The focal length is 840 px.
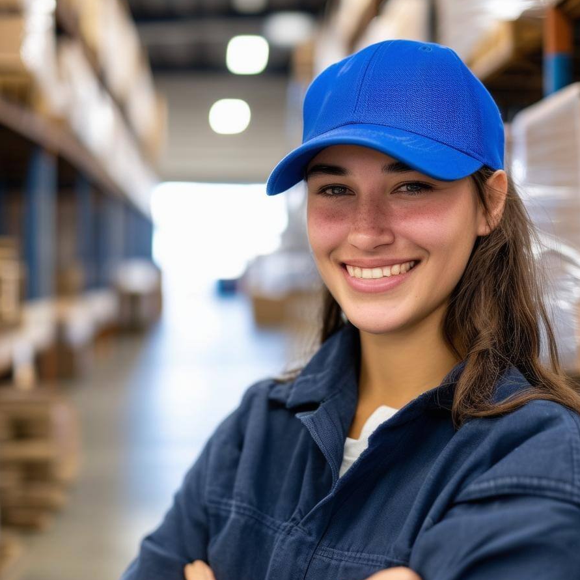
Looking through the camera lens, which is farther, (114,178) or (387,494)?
(114,178)

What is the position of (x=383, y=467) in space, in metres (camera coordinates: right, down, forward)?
(0.15, 0.28, 1.33)

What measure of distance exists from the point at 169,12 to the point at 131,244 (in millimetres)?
4612

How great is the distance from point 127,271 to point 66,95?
24.6 feet

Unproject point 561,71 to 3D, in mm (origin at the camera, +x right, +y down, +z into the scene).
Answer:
(905, -729, 2789)

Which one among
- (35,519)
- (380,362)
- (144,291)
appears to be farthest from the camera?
(144,291)

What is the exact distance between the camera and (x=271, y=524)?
144 centimetres

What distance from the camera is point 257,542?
1465 millimetres

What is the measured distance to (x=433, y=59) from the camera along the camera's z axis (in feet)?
4.27

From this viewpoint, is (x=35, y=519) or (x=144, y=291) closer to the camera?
(x=35, y=519)

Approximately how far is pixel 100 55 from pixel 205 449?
25.5 feet

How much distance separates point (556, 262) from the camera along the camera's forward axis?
241cm

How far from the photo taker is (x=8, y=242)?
14.2ft

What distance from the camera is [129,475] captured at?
480 cm

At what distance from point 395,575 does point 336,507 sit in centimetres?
25

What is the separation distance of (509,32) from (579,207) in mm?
1026

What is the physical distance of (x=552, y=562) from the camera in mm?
1019

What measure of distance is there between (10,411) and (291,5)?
13.7 meters

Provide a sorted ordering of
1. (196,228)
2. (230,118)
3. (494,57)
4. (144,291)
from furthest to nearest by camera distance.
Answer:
(196,228), (230,118), (144,291), (494,57)

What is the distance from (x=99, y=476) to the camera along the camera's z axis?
478 centimetres

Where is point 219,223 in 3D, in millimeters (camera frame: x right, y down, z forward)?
(-2072, -1956, 24698)

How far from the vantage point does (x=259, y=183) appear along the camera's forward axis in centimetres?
2264

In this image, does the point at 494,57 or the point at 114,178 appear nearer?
the point at 494,57
